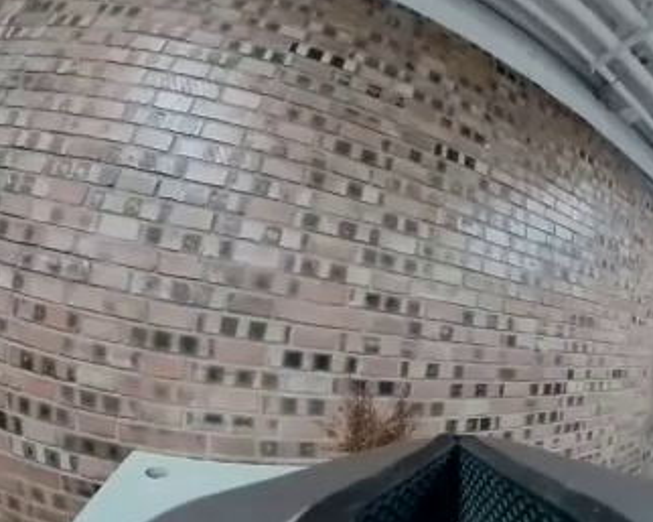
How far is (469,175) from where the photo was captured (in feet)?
3.187

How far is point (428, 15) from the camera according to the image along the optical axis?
41.58 inches

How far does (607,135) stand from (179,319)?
83.58 inches

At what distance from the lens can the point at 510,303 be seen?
3.027 ft

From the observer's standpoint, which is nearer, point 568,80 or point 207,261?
point 207,261

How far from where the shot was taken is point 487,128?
101.9 cm

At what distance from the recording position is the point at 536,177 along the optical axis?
102.9cm

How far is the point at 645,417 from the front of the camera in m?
0.968

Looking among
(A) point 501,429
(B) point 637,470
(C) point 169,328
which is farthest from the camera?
(B) point 637,470

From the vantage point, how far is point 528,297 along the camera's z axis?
938mm

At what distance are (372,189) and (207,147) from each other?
464mm

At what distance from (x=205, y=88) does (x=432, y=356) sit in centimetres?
102.5

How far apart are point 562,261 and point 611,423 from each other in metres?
0.922

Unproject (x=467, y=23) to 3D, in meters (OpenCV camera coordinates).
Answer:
(0.515, -1.075, 1.092)

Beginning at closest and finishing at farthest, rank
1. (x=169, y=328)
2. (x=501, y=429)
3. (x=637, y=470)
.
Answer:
(x=169, y=328) < (x=501, y=429) < (x=637, y=470)

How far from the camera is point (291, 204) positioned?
2.829ft

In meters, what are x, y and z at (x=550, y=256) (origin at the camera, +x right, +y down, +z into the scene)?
(0.865, -0.036, 0.985)

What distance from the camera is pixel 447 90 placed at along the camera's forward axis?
1.014m

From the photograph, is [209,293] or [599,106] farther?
[599,106]

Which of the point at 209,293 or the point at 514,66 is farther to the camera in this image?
the point at 514,66

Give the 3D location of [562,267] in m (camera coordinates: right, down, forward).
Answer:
(0.941, 0.005, 0.990)

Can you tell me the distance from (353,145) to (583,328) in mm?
1177

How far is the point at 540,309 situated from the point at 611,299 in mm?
552
